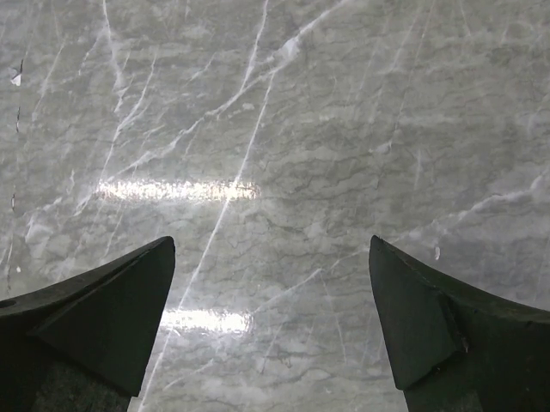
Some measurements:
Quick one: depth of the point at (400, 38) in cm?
24.7 centimetres
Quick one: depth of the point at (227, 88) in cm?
26.0 centimetres
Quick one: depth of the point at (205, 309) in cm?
25.4 centimetres
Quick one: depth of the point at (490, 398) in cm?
6.6 centimetres
